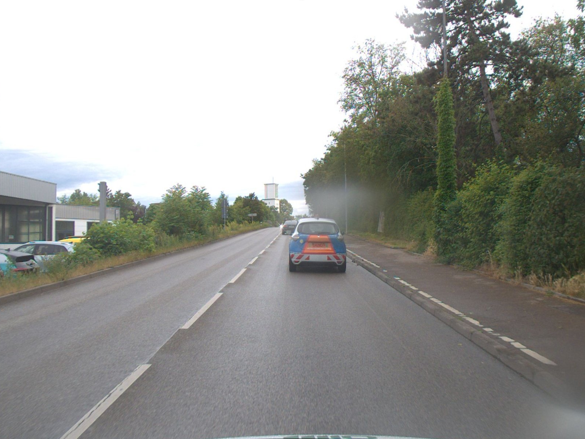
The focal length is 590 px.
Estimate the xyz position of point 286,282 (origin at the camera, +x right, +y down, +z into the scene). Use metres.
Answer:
(-0.15, 1.47, 14.35)

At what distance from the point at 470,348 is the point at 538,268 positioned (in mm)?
5328

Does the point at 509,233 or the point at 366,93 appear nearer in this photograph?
the point at 509,233

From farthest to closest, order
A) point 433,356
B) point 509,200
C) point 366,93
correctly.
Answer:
1. point 366,93
2. point 509,200
3. point 433,356

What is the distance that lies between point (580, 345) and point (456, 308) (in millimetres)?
3053

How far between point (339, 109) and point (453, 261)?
3236 cm

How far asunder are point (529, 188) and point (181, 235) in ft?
76.6

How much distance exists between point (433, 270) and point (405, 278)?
1936mm

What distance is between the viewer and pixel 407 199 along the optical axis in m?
34.8

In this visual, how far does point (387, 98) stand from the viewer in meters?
36.6

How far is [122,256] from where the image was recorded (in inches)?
780

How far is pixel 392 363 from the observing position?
21.3 feet

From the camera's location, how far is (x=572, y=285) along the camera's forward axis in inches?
408

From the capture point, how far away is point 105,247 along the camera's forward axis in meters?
20.3

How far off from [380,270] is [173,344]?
10.5 m

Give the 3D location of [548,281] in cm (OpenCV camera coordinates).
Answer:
(500, 115, 1148)

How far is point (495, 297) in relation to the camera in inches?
422

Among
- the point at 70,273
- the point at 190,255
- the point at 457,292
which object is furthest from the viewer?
the point at 190,255

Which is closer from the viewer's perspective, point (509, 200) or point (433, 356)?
point (433, 356)

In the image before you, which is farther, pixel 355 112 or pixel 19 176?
pixel 355 112

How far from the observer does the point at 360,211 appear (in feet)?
193

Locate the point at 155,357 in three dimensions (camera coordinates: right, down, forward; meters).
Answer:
(-1.50, 1.44, 6.51)

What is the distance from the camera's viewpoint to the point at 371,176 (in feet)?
130
